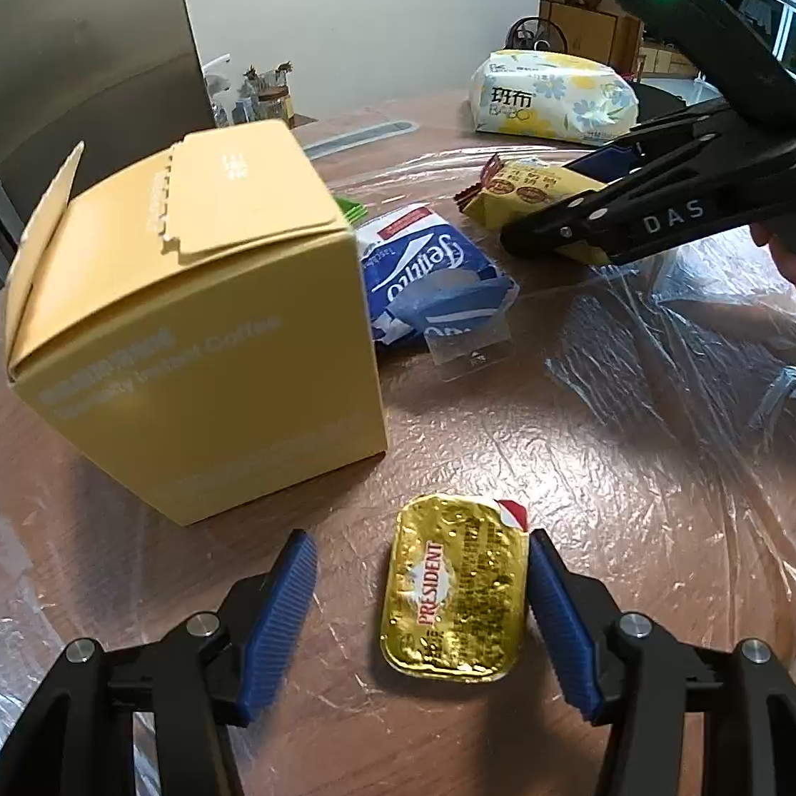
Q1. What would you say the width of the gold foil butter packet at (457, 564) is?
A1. Approx. 1.4 inches

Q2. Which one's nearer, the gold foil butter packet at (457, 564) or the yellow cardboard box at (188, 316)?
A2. The yellow cardboard box

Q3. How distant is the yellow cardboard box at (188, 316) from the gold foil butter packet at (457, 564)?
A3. Approx. 3.2 inches

